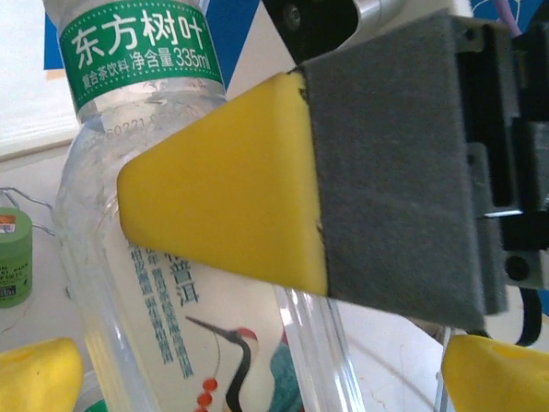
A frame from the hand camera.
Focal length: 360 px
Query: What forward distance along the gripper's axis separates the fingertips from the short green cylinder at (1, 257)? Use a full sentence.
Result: Along where the gripper points, the separation between its tips and the short green cylinder at (1, 257) is 8.8 inches.
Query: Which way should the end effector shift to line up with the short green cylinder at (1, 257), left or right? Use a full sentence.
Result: In the photo, the short green cylinder at (1, 257) is found to the left of the gripper.
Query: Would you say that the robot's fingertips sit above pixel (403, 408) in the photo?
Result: Yes.
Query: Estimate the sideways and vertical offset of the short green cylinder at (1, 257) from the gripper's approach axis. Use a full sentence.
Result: To line the gripper up with the short green cylinder at (1, 257) in its own frame, it should move 9.7 inches left and 4.3 inches down.
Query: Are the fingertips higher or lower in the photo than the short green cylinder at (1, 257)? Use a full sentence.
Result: The fingertips are lower in the photo.
